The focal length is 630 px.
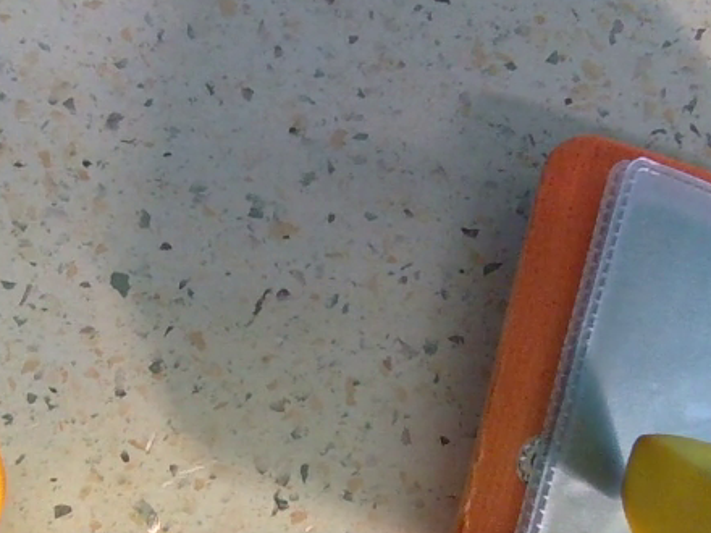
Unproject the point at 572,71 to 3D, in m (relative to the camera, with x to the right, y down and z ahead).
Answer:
(0.041, -0.037, 0.122)

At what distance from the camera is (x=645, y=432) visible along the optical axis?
0.10m

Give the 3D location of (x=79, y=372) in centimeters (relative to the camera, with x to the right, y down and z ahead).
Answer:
(-4.8, 1.8, 10.6)

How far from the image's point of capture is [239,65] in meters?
0.11

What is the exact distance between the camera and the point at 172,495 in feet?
0.36

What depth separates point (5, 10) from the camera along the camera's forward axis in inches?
4.12

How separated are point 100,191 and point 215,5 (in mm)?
40

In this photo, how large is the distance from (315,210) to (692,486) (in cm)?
6.9

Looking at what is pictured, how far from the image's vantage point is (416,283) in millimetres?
116

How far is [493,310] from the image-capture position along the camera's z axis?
0.389 ft

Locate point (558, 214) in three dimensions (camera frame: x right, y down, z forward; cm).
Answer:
(3.4, -0.9, 10.8)

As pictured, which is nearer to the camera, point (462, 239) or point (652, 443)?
point (652, 443)

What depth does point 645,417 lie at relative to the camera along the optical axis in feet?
0.34

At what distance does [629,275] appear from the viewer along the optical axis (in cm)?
10.5

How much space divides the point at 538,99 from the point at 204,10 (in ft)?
0.21

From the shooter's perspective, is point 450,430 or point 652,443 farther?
point 450,430

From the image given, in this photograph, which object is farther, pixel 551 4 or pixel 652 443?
pixel 551 4

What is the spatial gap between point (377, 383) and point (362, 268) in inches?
0.82

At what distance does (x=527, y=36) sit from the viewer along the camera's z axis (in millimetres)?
121

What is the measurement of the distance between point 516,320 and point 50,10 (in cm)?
9.8

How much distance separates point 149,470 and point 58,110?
0.214 feet
